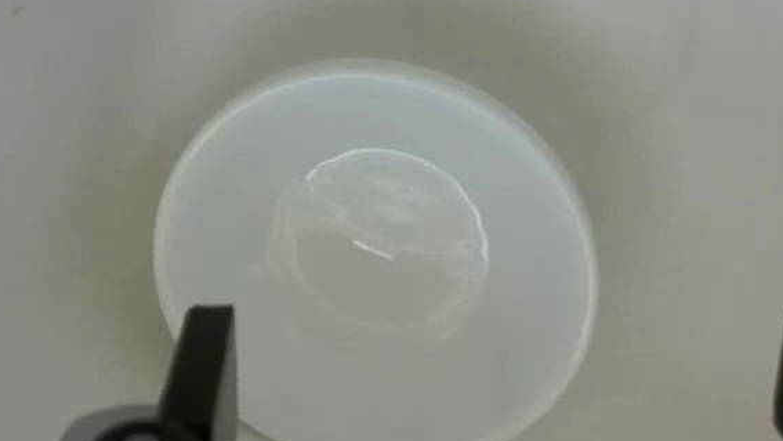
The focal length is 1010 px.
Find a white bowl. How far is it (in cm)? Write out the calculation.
Location: (372, 214)
Edge pixels: (247, 93), (513, 434)
Size in pixels = √((513 - 247)² + (434 - 93)²) = 432 px
True size ≈ 13.9 cm
Depth = focal length × true size / size in pixels = 1010 × 13.9 / 432 = 32.5 cm
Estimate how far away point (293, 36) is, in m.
0.317
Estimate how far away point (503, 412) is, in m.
0.329
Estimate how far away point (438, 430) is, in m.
0.343
